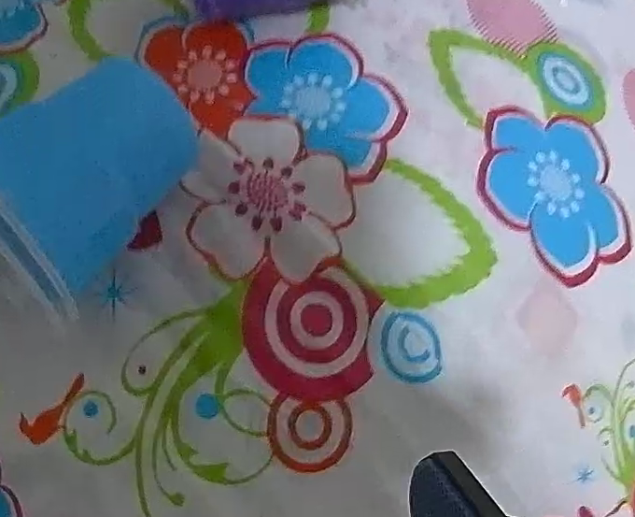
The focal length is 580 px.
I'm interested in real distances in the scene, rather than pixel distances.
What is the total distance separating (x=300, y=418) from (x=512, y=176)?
0.454 ft

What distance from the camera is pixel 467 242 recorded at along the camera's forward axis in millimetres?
229

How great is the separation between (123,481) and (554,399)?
16.6 centimetres

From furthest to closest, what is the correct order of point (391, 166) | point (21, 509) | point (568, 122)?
point (568, 122), point (391, 166), point (21, 509)

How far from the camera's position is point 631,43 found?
29.4 centimetres

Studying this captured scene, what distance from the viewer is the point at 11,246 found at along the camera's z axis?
13.9cm

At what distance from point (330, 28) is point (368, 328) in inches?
5.71

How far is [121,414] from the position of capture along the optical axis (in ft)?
0.620

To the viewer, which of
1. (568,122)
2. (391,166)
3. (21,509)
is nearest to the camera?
(21,509)

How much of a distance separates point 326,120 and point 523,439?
151 millimetres

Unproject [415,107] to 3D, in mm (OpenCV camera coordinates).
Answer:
(46, -67, 251)

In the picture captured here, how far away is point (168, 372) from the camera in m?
0.196

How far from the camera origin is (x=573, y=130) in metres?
0.260

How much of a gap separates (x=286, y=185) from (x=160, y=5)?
12.0 centimetres

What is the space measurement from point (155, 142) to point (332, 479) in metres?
0.129

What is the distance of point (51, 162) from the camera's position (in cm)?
15.4

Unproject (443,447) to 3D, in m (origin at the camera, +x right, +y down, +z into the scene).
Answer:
(0.048, 0.066, 0.199)

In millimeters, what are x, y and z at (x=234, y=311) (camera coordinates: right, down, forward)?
(-30, 19, 207)

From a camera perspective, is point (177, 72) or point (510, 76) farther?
point (510, 76)

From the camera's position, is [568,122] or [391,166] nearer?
[391,166]

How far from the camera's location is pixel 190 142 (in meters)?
0.194

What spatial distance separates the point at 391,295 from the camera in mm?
217
